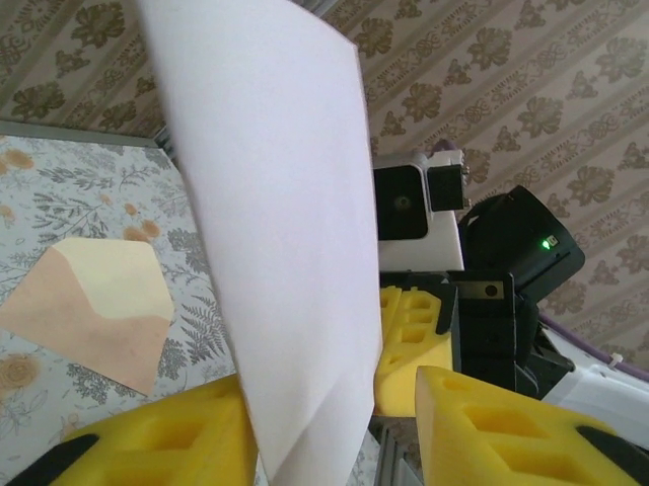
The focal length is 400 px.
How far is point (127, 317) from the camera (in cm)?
45.5
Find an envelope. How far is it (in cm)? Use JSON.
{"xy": [93, 301], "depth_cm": 43.0}
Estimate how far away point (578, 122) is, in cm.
63.8
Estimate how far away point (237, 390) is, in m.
0.080
